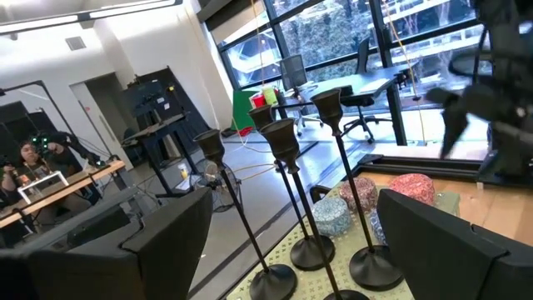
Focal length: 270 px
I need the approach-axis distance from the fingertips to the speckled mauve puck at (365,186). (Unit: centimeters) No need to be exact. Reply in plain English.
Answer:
Approximately 32 centimetres.
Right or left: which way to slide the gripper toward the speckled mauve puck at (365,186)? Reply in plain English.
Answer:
I'd say right.
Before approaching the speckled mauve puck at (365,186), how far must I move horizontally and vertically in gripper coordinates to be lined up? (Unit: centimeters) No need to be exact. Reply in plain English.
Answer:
The gripper should go 15 centimetres to the right and 16 centimetres down.
